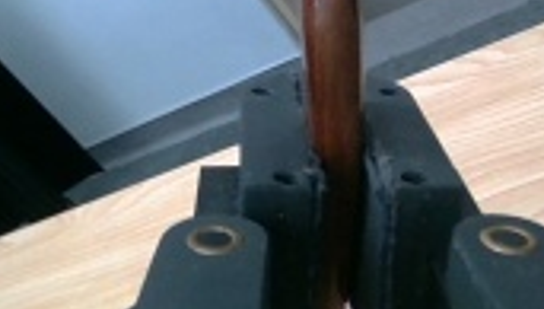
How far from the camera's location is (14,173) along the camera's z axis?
1.726 meters

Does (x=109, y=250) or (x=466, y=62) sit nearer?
(x=466, y=62)

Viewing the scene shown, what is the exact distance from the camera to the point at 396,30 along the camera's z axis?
1623 mm

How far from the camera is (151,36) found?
172.1 cm

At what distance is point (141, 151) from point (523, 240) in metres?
1.878

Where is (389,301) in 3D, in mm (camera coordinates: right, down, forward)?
(13, 17, 82)

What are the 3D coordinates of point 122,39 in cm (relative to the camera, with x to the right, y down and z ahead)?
(-38.2, -29.4, 173.9)

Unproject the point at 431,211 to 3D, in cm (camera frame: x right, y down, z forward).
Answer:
(1.8, 0.6, 7.8)

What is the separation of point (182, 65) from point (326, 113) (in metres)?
1.716

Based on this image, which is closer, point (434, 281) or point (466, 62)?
point (434, 281)

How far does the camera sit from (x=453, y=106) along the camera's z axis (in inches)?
14.92

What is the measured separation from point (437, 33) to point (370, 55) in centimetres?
17.4

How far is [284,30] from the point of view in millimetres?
1669

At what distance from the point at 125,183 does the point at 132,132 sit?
0.571 feet

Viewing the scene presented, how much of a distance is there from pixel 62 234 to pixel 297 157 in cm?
50.8

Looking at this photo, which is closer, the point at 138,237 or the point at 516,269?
the point at 516,269

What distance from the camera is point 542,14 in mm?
1336

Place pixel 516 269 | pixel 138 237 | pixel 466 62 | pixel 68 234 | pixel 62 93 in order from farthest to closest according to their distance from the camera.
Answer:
pixel 62 93
pixel 68 234
pixel 138 237
pixel 466 62
pixel 516 269

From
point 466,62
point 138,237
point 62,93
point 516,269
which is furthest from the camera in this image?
point 62,93

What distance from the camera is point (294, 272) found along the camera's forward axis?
0.269 feet

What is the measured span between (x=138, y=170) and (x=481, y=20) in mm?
943

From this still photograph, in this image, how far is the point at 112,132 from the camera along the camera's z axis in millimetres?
1951

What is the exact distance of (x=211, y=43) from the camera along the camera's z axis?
1716mm
